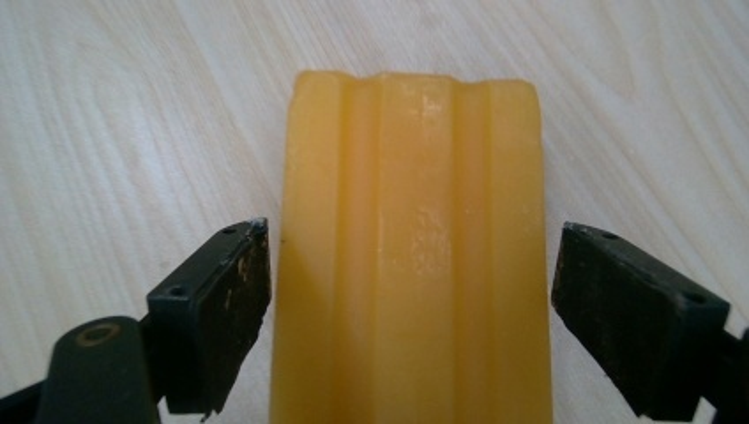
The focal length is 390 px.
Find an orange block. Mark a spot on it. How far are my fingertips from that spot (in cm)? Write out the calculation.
Where the fingertips would meet: pixel (404, 234), depth ≈ 11.2 cm
Orange block: pixel (410, 257), depth ≈ 10.6 cm
Forward = object depth - fingertip depth = 10.6 - 11.2 = -0.6 cm
Right of the fingertips ≈ 0.1 cm
Down from the fingertips ≈ 0.6 cm
Straight-line distance = √(forward² + right² + down²) = √((-0.6)² + 0.1² + 0.6²) = 0.9 cm
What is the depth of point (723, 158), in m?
0.144
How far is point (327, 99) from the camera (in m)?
0.113
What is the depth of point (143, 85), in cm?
13.8
